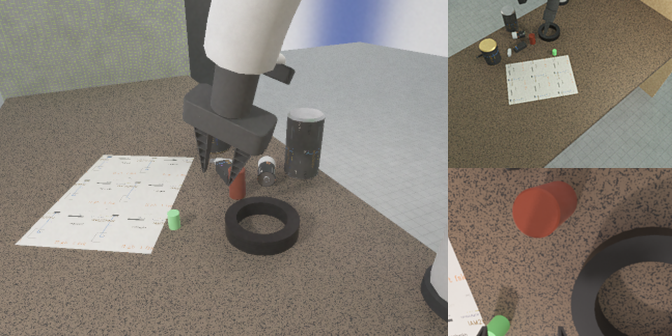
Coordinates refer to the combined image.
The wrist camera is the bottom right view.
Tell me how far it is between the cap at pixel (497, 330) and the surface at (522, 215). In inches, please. It's about 4.8 inches.
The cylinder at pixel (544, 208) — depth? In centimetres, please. About 15.2 centimetres.
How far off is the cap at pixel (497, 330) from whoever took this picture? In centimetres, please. Maybe 23.1 centimetres.
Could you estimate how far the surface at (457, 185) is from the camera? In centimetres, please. 22.0 centimetres, roughly.
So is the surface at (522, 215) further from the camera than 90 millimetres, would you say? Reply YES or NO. YES
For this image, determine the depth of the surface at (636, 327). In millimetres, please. I'd estimate 221 millimetres.
